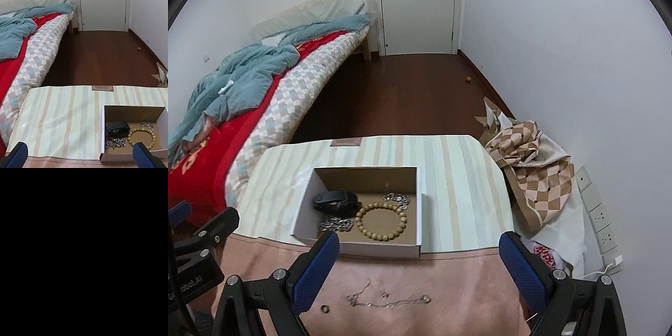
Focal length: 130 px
Operator: Estimate the true distance between the spot at pixel <94, 151> and the open white cardboard box at <165, 131>.
Robot: 194 mm
Operator: nearer the camera? the spot at pixel <87, 72> or the open white cardboard box at <165, 131>
Robot: the open white cardboard box at <165, 131>
Operator: Estimate the camera's range to the spot at pixel <34, 164>.
Robot: 247 mm
Operator: How far is the spot at pixel <61, 43> from where the picture was taken?
Robot: 1812 mm
Operator: Of the spot at pixel <89, 83> and the spot at pixel <94, 151>, which has the smaller depth?
Robot: the spot at pixel <94, 151>
Operator: Determine the distance from the spot at pixel <27, 10> to the spot at pixel <140, 139>.
Robot: 2177 mm
